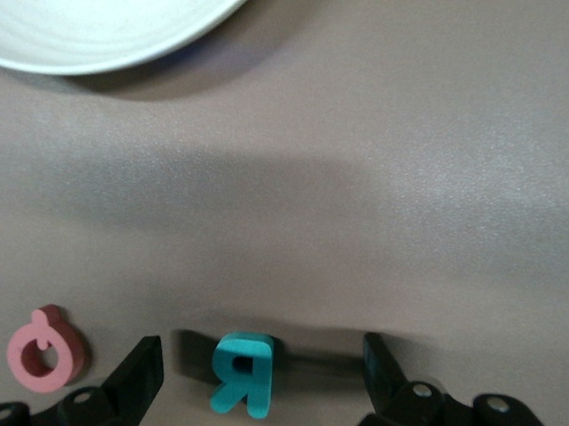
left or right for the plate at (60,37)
The plate at (60,37)? left.

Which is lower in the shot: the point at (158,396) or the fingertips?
The point at (158,396) is lower in the shot.

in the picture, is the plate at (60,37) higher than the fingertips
Yes.

